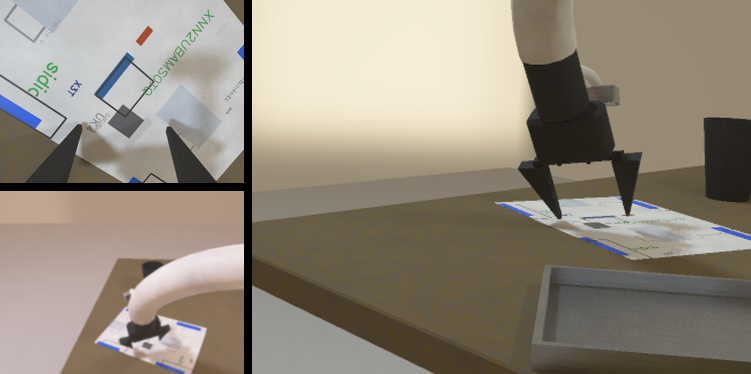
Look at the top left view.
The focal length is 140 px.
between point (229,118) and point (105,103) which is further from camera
Point (229,118)
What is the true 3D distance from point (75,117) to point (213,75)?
14.9 centimetres
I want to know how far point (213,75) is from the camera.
14.8 centimetres
